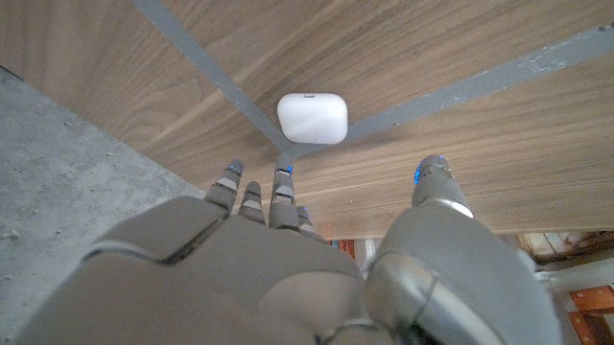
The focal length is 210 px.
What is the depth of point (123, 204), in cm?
29.4
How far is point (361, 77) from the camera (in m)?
0.158
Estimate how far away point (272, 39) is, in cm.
14.9
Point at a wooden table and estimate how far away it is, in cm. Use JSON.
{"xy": [460, 48], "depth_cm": 13.1}
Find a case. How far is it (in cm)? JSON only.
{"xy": [312, 117], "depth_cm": 17.3}
